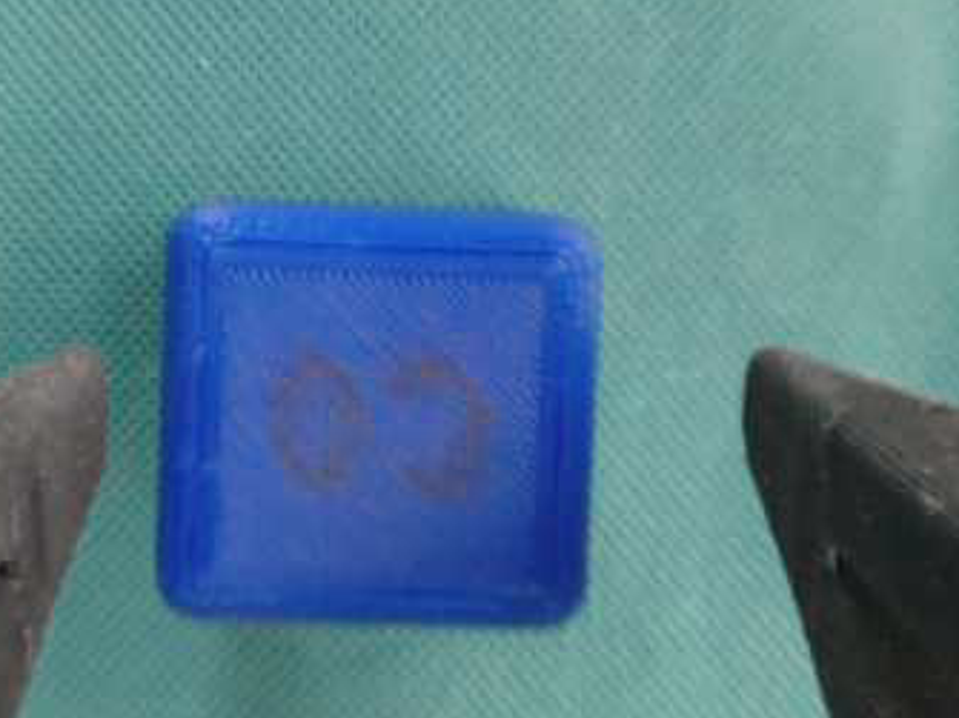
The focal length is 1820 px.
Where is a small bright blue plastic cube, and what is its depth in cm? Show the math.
Location: (379, 367)
Edges: (163, 407), (590, 422)
Size in pixels = √((590 − 163)² + (422 − 407)²) = 427 px
Real size ≈ 3.8 cm
Distance from the camera = focal length × real size ÷ size in pixels = 1820 × 3.8 ÷ 427 = 16.2 cm
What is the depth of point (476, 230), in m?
0.163
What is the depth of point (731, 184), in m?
0.204
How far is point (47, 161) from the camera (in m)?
0.202
